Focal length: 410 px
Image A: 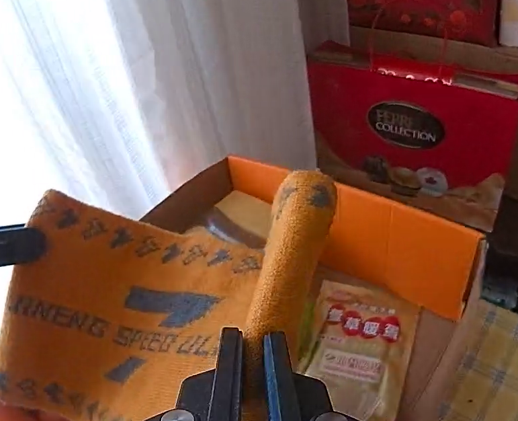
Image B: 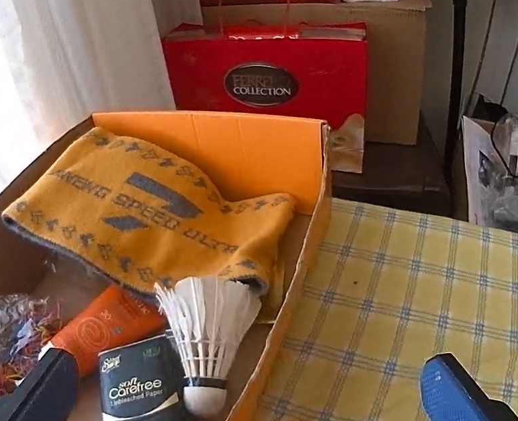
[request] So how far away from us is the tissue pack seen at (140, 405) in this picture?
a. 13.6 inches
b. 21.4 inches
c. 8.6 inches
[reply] c.
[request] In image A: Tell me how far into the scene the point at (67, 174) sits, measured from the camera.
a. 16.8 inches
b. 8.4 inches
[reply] a.
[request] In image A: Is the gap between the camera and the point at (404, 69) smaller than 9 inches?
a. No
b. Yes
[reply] a.
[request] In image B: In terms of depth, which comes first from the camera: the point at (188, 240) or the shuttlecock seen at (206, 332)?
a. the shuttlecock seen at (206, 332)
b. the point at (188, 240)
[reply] a.
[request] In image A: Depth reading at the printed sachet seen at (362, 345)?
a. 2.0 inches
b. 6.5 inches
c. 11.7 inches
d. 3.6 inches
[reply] c.
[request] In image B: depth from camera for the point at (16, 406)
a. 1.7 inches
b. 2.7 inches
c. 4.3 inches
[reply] b.
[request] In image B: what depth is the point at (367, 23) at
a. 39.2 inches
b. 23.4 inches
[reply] b.
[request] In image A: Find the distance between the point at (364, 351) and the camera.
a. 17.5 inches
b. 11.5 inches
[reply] b.
